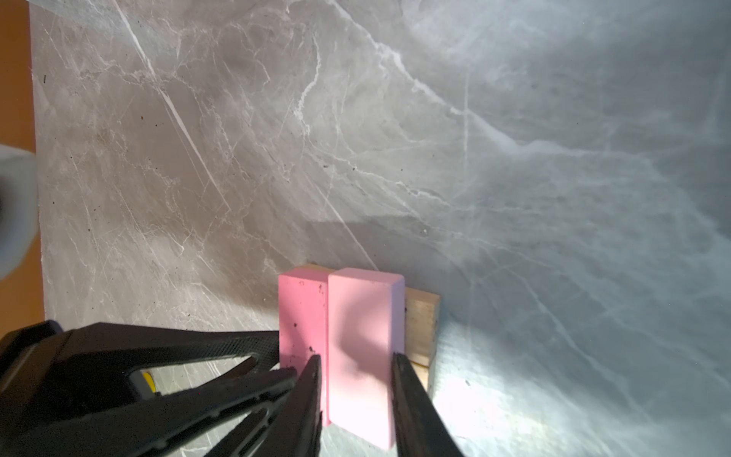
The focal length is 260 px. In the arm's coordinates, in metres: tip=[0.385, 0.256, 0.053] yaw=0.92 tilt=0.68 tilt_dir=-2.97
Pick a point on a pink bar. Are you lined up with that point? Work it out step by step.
Pink bar: at (303, 283)
Where the gripper would land if lowered straight down: (362, 359)
Error right in the image: about -0.029 m
Error up in the image: about 0.025 m
Image right, in the arm's axes = (cos(yaw), sin(yaw)) = (cos(0.92), sin(0.92)) = (0.606, 0.796)
Image up, in the arm's axes = (-sin(yaw), cos(yaw)) = (-0.796, 0.606)
Move = error right * image right + error up * image up = -0.029 * (0.606, 0.796) + 0.025 * (-0.796, 0.606) = (-0.037, -0.008) m
New position = tip + move = (0.385, 0.256) + (-0.037, -0.008) = (0.348, 0.248) m
Distance to move = sqrt((-0.037)^2 + (-0.008)^2) = 0.038 m
Lined up (within 0.02 m)? 0.038 >= 0.02, so no
